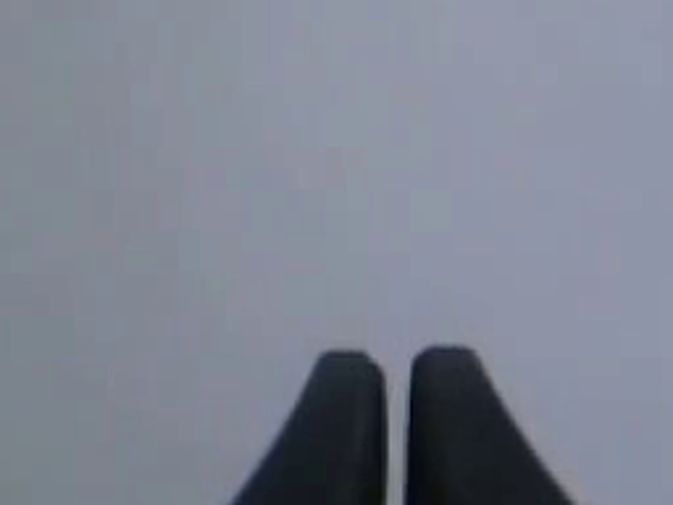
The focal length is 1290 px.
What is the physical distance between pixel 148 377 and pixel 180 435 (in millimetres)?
17

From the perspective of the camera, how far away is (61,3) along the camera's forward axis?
330mm

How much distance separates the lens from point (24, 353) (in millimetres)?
336

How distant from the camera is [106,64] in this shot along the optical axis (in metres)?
0.33

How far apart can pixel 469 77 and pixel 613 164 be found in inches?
1.73

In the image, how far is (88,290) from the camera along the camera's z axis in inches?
13.19

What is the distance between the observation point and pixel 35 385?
1.105 feet

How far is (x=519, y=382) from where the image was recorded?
1.106ft

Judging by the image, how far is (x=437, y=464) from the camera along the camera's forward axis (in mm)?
96

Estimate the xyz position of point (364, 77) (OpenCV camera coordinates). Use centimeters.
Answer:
(0.7, -4.5, 33.1)

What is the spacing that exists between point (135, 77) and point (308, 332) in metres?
0.08

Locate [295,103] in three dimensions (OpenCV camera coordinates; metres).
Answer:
(-0.011, -0.038, 0.332)

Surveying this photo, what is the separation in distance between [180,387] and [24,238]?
54mm

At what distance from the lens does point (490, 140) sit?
13.10 inches

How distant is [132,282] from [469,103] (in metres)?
0.10

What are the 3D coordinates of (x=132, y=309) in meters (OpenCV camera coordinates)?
(-0.051, 0.014, 0.336)

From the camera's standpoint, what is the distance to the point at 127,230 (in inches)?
13.15
